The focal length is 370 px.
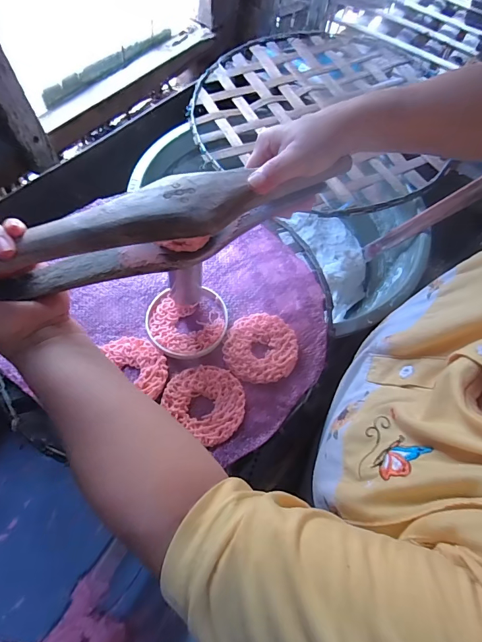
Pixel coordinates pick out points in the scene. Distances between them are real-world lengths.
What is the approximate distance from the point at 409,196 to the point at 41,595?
677 millimetres

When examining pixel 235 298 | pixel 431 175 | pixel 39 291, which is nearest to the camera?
pixel 39 291

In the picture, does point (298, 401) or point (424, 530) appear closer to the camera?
point (424, 530)

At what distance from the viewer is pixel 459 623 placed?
0.125 meters

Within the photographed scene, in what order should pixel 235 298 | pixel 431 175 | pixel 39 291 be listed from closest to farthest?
pixel 39 291 → pixel 235 298 → pixel 431 175

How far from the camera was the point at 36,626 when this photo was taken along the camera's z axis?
409 mm

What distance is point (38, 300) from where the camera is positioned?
0.915 feet

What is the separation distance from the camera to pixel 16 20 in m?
1.059

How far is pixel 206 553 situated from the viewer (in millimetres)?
192

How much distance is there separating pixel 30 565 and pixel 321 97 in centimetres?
77.9

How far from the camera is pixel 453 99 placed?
31.7cm

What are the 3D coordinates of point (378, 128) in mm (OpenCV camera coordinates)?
(122, -170, 323)

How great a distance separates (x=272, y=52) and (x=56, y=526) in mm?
819

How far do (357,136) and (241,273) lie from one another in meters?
0.188

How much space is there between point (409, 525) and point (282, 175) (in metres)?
0.260

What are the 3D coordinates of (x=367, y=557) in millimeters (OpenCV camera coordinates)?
(55, 104, 160)

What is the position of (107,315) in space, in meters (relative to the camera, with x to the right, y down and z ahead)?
(-0.144, -0.006, 0.399)

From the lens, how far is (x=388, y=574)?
150mm

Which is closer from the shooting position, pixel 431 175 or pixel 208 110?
pixel 431 175

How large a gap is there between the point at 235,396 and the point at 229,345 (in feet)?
0.187

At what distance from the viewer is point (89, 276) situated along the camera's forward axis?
0.291 metres

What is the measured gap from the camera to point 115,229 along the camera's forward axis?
0.881 feet

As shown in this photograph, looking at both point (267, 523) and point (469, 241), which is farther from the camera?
point (469, 241)
